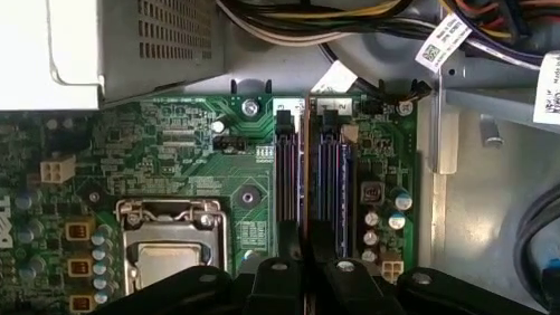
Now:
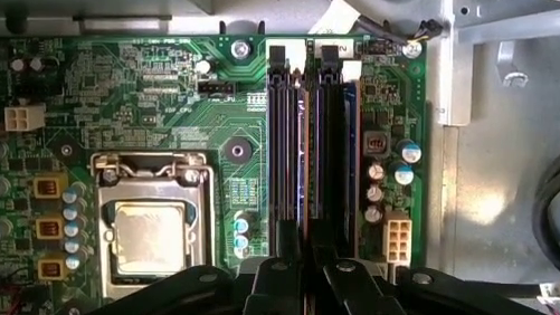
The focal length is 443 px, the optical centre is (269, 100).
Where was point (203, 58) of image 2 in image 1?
[217, 116]
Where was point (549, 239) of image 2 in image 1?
[528, 274]
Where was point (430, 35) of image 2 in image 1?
[420, 96]
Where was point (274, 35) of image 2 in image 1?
[280, 93]
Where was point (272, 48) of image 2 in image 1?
[279, 112]
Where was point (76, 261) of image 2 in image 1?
[104, 297]
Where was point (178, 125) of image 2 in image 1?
[194, 175]
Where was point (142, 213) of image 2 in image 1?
[163, 254]
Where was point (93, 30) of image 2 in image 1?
hidden
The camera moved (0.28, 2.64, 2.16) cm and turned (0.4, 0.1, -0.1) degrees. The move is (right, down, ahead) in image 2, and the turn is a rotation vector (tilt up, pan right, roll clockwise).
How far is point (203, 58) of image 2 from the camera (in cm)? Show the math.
Match in image 1: (217, 116)
Lens distortion: small
With the camera's turn undone = (217, 116) rotated by (-0.4, -0.1, 0.1) degrees = (216, 119)
Shift in y = 119 − 58 = 61 px
Pixels from centre = 119 − 100 = 19 px
Depth = (focal length × move down − pixels from centre × move ahead) / shift = (443 × 2.64 − 19 × 2.16) / 61 = (1169.52 − 41.04) / 61 = 1128.48 / 61 = 18.5 cm
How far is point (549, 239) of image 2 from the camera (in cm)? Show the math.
Match in image 1: (528, 274)
Lens distortion: small
With the camera's turn undone = (528, 274) rotated by (-0.4, -0.1, 0.1) degrees = (527, 278)
Shift in y = 278 − 239 = 39 px
Pixels from centre = 278 − 100 = 178 px
Depth = (focal length × move down − pixels from centre × move ahead) / shift = (443 × 2.64 − 178 × 2.16) / 39 = (1169.52 − 384.48) / 39 = 785.04 / 39 = 20.1 cm
